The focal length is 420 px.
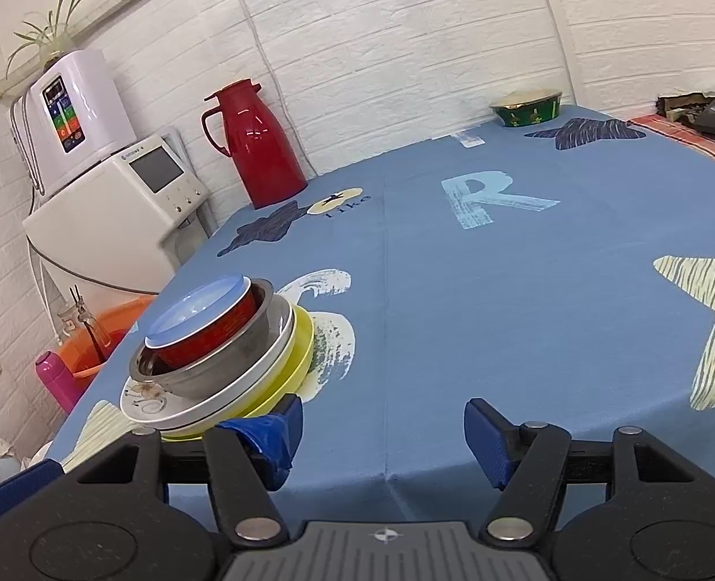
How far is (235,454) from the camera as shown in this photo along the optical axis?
0.08 meters

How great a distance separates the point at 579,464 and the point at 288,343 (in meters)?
0.27

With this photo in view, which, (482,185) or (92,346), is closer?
(482,185)

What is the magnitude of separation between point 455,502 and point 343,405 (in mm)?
106

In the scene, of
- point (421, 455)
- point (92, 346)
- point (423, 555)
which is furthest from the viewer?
point (92, 346)

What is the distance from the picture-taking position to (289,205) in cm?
85.9

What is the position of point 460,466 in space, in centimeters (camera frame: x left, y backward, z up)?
(-5.5, -21.6, -9.6)

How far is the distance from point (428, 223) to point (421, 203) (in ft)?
0.25

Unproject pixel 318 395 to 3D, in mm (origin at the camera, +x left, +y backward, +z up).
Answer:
(30, -315, -78)

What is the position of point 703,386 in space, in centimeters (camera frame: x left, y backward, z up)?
(-19.3, -17.9, -5.3)

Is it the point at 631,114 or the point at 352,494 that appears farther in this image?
the point at 631,114

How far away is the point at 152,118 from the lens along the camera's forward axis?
3.162 feet

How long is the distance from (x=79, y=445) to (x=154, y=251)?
594 mm

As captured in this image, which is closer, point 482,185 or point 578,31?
point 482,185

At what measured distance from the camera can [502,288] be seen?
341 millimetres

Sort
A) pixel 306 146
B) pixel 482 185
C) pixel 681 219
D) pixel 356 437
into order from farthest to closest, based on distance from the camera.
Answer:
pixel 306 146
pixel 482 185
pixel 681 219
pixel 356 437

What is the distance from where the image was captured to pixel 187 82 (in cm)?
91.8

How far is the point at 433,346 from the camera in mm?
311

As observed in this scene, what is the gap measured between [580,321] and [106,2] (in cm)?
119.8

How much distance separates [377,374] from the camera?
310 millimetres

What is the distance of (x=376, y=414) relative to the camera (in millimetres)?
274

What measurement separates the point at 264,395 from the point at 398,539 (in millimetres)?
260

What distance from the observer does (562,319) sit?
27.9 cm
